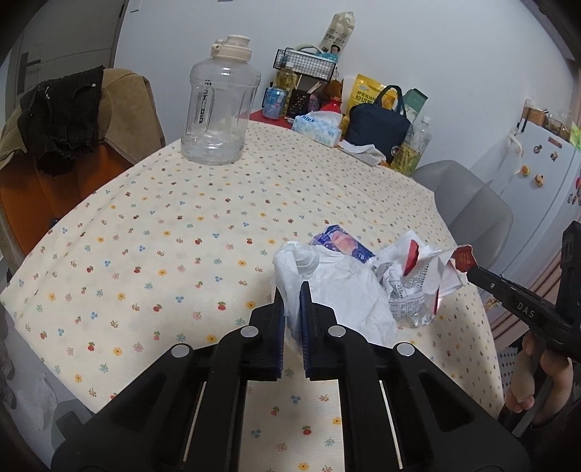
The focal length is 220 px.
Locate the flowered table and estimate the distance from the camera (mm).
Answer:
(163, 225), 224 mm

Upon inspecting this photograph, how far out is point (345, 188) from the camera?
0.43 m

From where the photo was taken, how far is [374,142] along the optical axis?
0.71 m

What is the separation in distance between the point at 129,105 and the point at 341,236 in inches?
21.50

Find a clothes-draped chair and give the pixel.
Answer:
[73, 120]

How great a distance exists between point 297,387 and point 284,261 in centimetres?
10.6

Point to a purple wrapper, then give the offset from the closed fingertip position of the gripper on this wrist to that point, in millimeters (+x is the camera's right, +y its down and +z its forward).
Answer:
[343,245], offset (62, -20, 125)

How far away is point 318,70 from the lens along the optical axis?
752mm

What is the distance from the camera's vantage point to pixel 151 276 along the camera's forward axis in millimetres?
175

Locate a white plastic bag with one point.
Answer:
(341, 291)

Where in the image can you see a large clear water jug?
(218, 105)

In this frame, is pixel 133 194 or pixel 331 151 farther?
pixel 331 151

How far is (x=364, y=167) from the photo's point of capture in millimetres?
586

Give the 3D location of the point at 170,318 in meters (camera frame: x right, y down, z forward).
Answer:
(-0.098, 0.070, 0.154)

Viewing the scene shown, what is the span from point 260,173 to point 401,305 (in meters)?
0.30

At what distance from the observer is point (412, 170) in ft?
2.20

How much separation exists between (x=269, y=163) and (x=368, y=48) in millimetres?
900

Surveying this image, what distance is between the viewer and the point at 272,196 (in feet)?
1.08

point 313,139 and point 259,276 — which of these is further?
point 313,139

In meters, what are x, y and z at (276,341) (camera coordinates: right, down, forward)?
(-0.005, 0.039, 0.073)

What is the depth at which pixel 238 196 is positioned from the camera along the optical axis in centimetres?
30.5

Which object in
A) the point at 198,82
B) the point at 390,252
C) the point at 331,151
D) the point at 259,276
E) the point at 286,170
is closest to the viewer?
the point at 259,276
